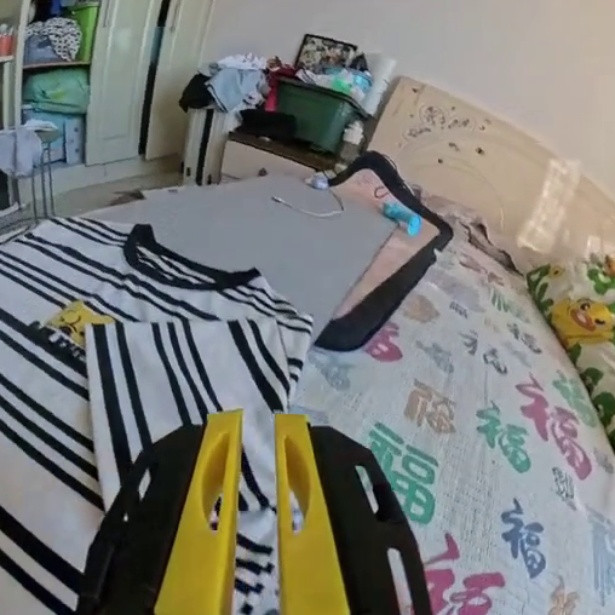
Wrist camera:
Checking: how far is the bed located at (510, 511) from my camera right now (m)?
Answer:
0.33 m
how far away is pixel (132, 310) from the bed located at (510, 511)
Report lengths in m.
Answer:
0.53 m
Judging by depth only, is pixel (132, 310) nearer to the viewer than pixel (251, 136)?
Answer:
Yes
